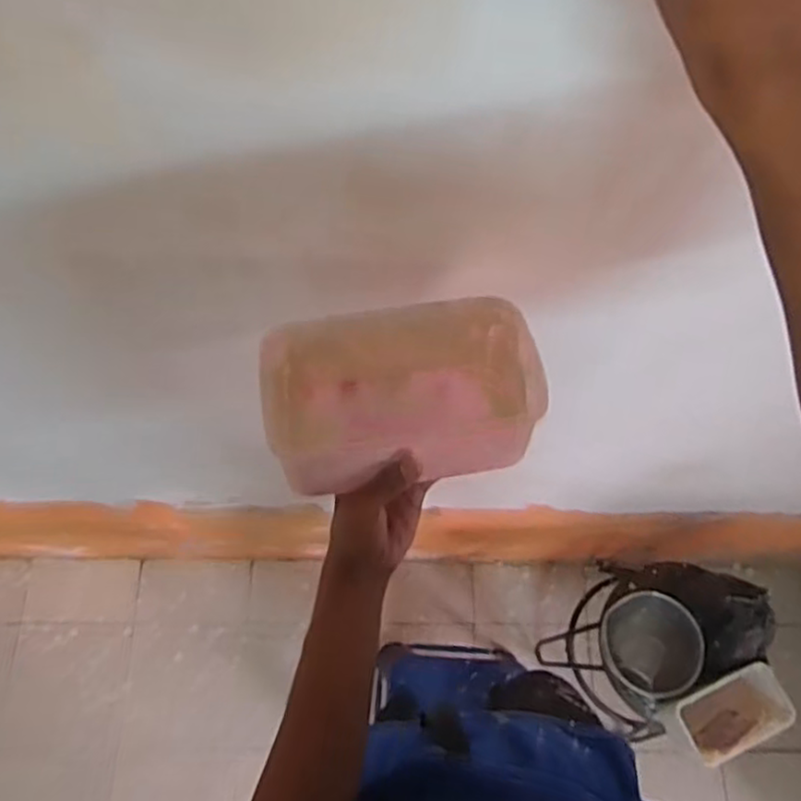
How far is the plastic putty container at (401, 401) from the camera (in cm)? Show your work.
Opposite edges: (263, 417), (545, 373)
Real size: about 20.6 cm
Size in the image = sqrt((545 - 263)^2 + (417 - 373)^2) = 285 px
Focal length: about 700 px
Depth = focal length * real size / size in the image = 700 * 20.6 / 285 = 50.6 cm
